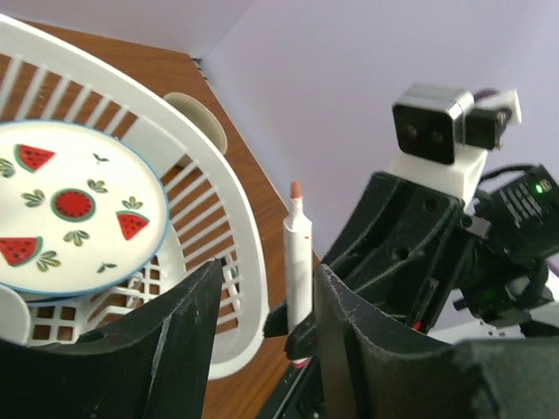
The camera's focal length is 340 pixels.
Is the distance from the camera to point (148, 69) greater than the distance to point (161, 243)?
yep

Which one is more in the foreground, point (479, 301) or the watermelon-print plate at (75, 209)?
point (479, 301)

Which one's nearer, point (419, 230) or point (282, 37)?
point (419, 230)

Estimate the real-world distance between the watermelon-print plate at (75, 209) and point (106, 24). Use cm.
~45.5 centimeters

what is distance of point (442, 225) to the camera
Use cm.
~19.1 centimeters

Can you tell how far point (106, 24) is from the camera, in cm?
~62.7 centimeters

